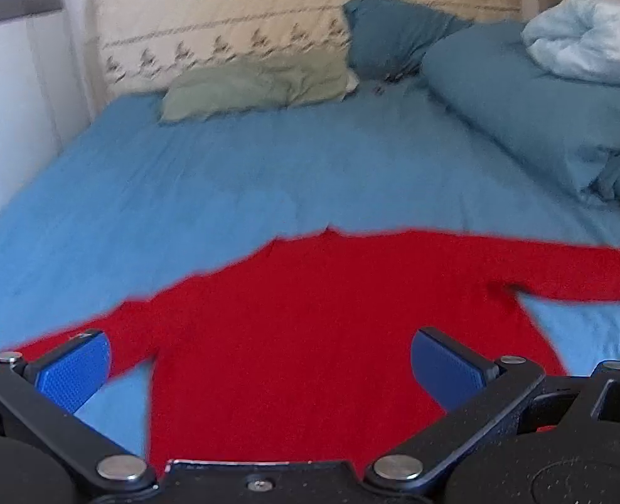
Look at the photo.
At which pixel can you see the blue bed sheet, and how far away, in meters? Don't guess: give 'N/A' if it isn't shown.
(203, 179), 0.984m
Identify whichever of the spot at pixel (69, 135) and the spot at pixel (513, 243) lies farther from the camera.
the spot at pixel (69, 135)
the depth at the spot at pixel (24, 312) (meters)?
0.604m
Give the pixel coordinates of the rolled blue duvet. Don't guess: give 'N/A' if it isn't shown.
(578, 118)
